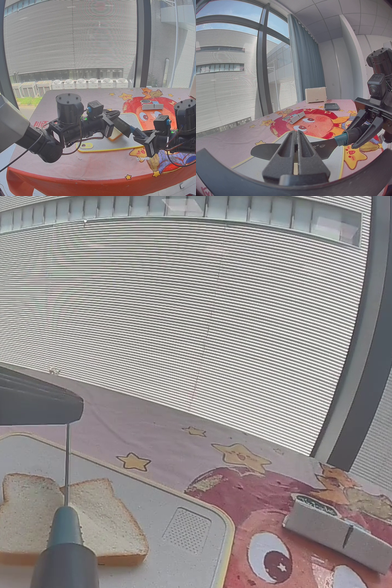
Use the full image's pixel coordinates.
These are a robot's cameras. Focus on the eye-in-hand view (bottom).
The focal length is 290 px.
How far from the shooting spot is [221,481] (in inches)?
12.87

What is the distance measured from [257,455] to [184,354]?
0.576 meters

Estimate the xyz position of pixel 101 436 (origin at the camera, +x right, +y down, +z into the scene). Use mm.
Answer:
(-115, 55, 346)

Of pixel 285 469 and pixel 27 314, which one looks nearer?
pixel 285 469

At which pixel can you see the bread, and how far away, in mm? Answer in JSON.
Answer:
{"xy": [101, 532], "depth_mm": 165}

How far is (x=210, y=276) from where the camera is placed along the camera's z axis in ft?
2.938

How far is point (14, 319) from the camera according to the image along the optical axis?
1092mm

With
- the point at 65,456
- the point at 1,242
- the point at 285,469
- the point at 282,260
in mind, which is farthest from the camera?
the point at 1,242

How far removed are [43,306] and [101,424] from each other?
2.940 ft

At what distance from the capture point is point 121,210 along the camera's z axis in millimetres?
905

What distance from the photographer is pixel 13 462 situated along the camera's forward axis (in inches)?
9.17

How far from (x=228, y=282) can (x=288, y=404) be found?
1.272 feet

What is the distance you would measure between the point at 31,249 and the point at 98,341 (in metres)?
0.500

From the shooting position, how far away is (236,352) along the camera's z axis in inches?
36.27

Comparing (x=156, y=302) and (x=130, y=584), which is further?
(x=156, y=302)

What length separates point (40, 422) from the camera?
5.07 inches

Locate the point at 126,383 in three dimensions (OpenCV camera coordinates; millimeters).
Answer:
(-243, -33, 1023)

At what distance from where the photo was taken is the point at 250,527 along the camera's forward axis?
10.12 inches
